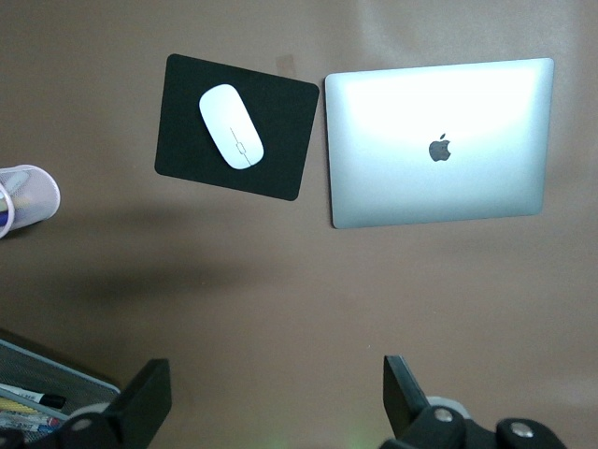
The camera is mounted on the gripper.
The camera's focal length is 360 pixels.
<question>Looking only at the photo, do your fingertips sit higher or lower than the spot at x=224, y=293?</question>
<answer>lower</answer>
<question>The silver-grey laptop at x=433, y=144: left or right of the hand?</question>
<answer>right</answer>
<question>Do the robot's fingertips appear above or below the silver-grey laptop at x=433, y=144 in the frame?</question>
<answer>below</answer>
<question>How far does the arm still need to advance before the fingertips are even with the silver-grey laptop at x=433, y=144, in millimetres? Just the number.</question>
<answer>347</answer>
